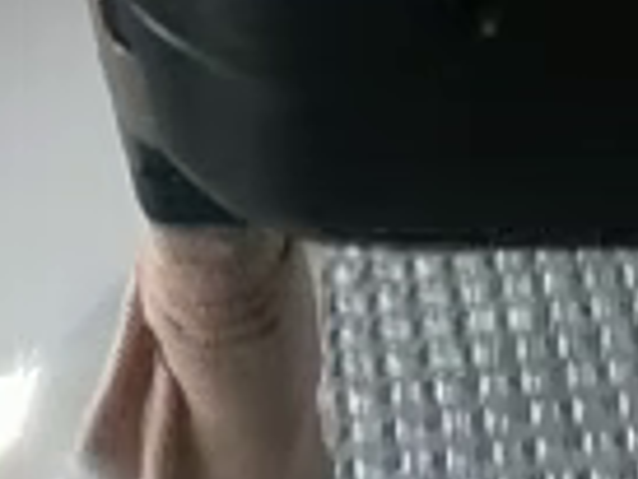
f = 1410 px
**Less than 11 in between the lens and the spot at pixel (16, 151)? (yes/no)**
No

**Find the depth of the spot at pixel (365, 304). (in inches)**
18.8

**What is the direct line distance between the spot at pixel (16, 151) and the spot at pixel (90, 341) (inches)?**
4.3

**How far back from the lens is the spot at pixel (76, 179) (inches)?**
21.3

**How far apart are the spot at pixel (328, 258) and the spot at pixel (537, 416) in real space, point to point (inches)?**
3.9

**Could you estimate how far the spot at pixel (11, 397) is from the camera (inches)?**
18.3

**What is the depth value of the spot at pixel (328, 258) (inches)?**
19.5

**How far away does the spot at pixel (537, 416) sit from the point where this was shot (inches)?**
17.2

